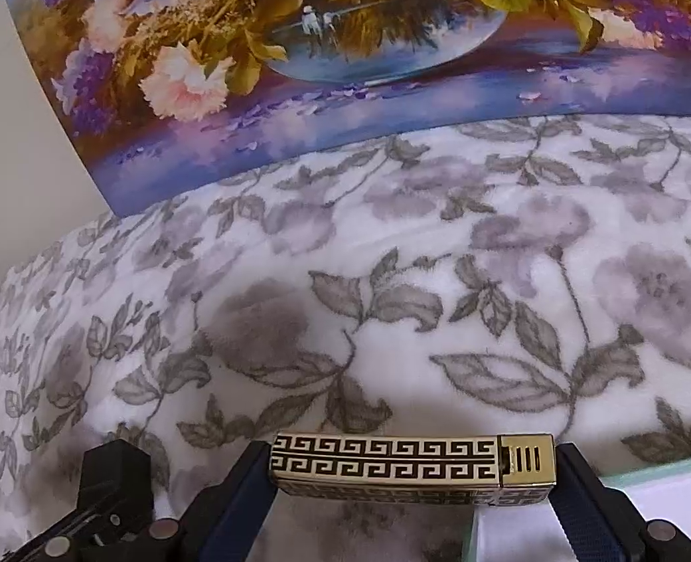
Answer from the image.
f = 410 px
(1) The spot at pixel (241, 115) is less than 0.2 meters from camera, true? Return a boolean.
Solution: false
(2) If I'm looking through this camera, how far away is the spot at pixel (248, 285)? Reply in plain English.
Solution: Approximately 0.237 meters.
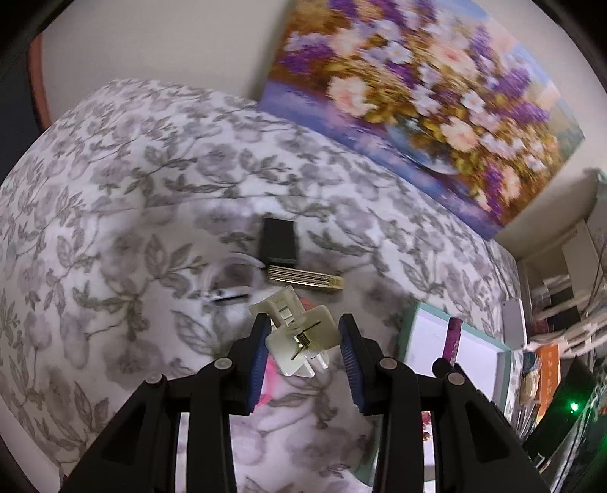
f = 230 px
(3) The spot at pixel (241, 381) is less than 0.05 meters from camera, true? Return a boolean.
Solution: false
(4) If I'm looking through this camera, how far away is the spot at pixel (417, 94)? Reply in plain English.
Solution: Approximately 0.266 meters.
